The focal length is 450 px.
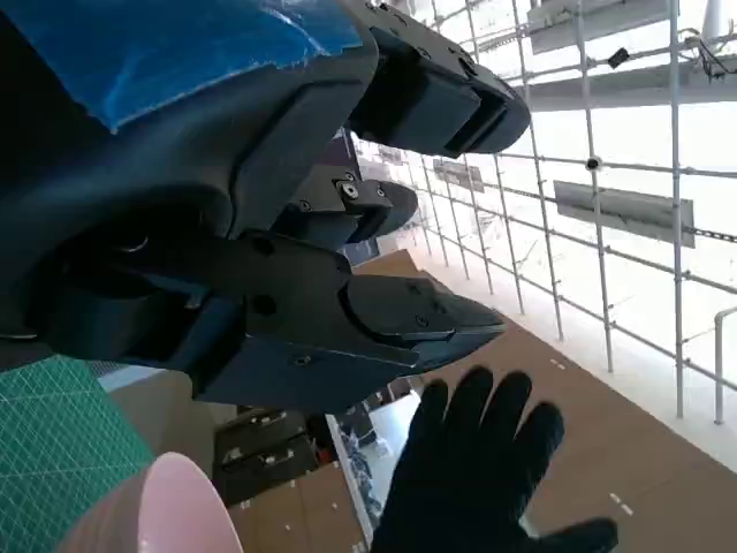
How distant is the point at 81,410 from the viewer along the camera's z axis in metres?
0.381

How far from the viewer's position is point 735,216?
237.8 cm

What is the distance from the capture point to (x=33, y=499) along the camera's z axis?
0.937ft

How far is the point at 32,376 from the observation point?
33.2cm

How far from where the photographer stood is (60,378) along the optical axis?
36.7cm

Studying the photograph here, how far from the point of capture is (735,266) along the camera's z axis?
8.142 ft

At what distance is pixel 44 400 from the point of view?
0.335 m

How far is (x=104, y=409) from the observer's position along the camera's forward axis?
16.66 inches
